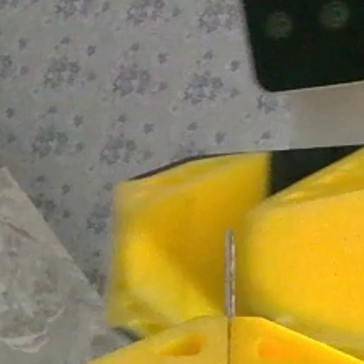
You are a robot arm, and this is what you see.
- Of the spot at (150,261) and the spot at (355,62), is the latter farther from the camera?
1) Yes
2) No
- 1
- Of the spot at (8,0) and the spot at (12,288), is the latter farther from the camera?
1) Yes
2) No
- 2
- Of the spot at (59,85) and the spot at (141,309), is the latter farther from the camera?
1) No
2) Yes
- 1
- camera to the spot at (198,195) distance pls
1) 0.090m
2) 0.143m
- 2
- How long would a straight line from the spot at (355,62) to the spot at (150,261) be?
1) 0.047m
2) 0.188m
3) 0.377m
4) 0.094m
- 4
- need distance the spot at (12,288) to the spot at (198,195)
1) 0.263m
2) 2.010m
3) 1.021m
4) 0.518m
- 4
